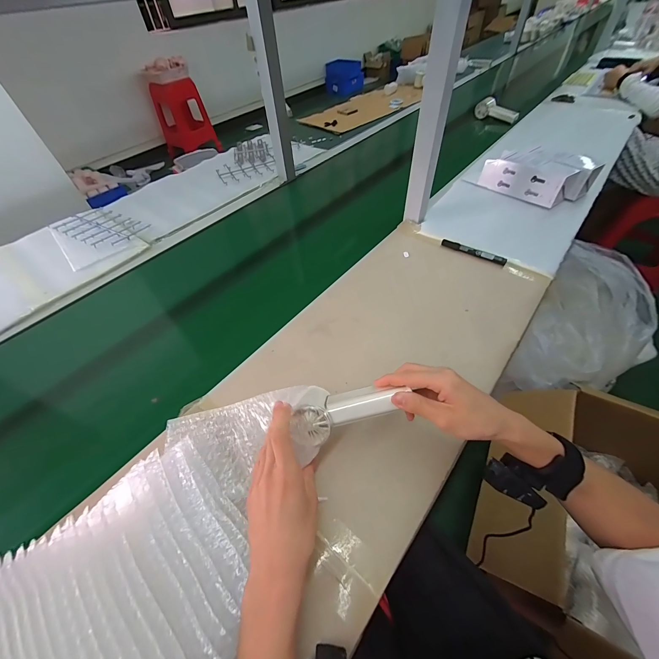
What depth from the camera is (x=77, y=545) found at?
0.272m

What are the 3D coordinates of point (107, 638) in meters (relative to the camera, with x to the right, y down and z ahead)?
(-0.176, 0.245, 0.232)

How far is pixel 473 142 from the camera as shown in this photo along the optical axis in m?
1.197

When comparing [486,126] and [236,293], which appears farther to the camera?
[486,126]

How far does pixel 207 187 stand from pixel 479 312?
0.823 metres

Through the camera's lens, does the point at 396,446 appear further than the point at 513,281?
No

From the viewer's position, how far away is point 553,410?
819 mm

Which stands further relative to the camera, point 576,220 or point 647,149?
point 647,149

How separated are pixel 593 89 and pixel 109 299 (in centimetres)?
196.4

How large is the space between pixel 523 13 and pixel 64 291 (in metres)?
2.504

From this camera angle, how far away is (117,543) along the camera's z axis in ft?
0.918

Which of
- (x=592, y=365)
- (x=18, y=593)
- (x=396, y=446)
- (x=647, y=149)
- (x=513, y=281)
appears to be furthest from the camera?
(x=647, y=149)

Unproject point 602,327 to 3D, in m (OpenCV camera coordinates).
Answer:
(0.830, -0.006, 0.893)

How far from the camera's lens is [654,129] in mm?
1188

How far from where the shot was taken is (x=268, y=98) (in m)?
0.747

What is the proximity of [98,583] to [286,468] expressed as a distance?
182mm

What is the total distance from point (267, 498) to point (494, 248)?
0.691 meters

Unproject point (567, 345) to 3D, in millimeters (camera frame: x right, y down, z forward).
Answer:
(736, 50, 906)

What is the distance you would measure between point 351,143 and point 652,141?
1245 millimetres

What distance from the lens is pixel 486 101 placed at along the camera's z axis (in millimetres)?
1083

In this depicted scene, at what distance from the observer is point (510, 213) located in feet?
2.207

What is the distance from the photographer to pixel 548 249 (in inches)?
23.91

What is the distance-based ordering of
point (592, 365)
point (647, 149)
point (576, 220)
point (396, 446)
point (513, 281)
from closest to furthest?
point (396, 446) → point (513, 281) → point (576, 220) → point (592, 365) → point (647, 149)
